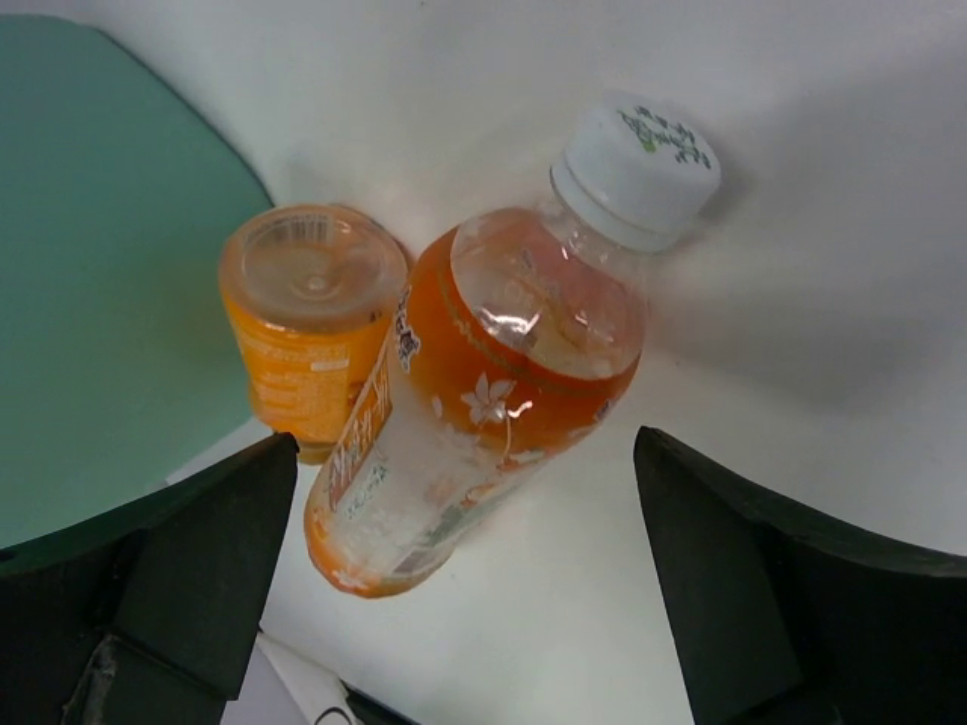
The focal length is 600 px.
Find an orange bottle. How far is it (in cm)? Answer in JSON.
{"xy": [511, 351], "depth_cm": 13.0}
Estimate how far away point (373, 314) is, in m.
0.193
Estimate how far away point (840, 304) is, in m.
0.136
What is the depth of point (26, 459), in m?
0.199
